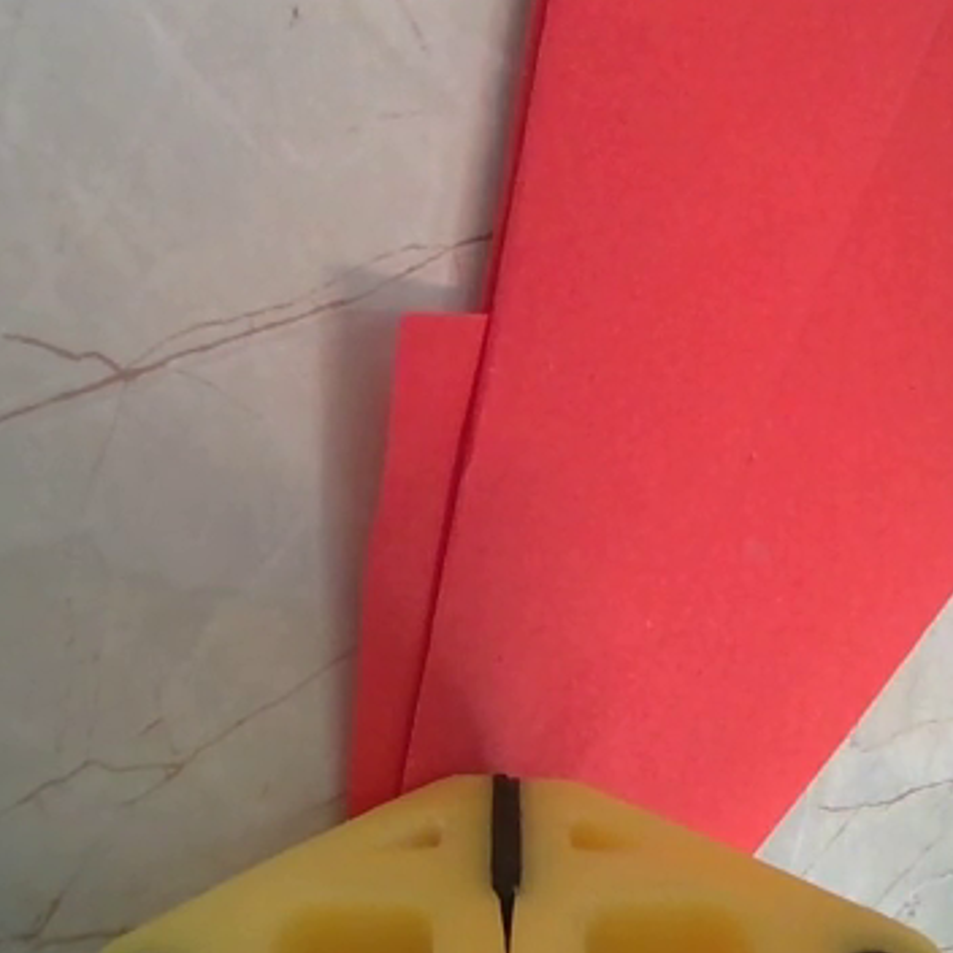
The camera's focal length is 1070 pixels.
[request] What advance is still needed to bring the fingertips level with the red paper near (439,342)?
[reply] 13 millimeters forward.
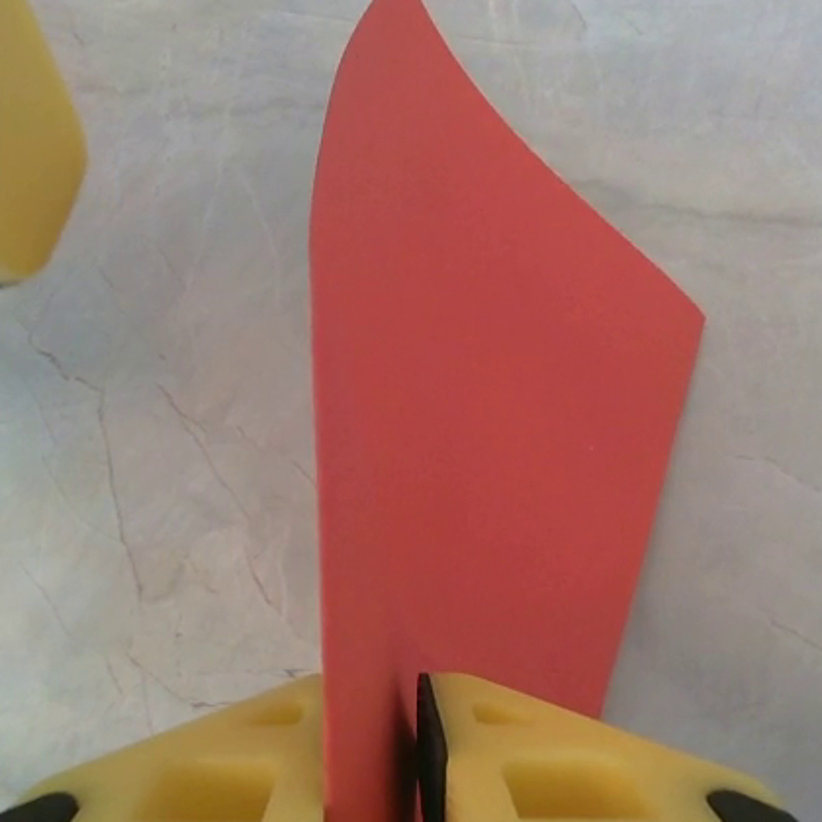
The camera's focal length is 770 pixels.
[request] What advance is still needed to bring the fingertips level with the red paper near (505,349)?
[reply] 82 millimeters forward.
